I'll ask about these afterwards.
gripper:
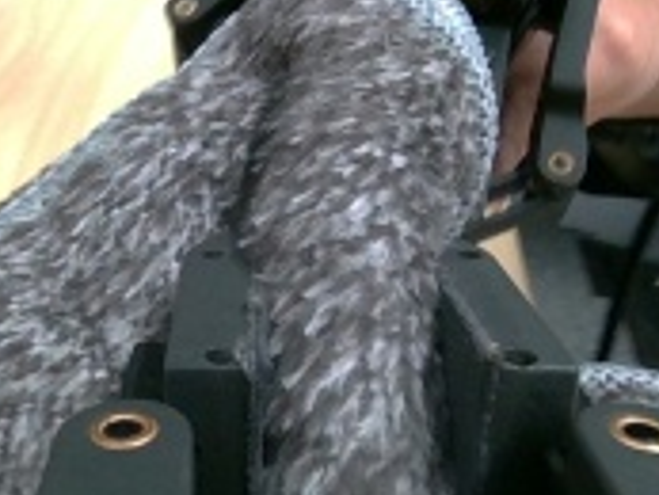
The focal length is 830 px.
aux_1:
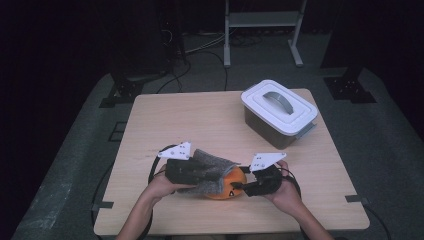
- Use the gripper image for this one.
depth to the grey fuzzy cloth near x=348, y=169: 96mm
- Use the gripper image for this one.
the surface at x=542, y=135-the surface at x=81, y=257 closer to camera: the surface at x=81, y=257
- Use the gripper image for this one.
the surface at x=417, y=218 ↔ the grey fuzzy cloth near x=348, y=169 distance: 10mm
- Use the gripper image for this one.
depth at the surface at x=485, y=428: 77mm
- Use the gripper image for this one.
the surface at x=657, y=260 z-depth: 1631mm
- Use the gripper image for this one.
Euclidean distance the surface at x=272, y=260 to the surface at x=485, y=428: 30mm
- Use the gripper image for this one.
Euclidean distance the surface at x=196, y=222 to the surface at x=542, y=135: 94mm
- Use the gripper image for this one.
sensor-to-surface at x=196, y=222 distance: 106mm
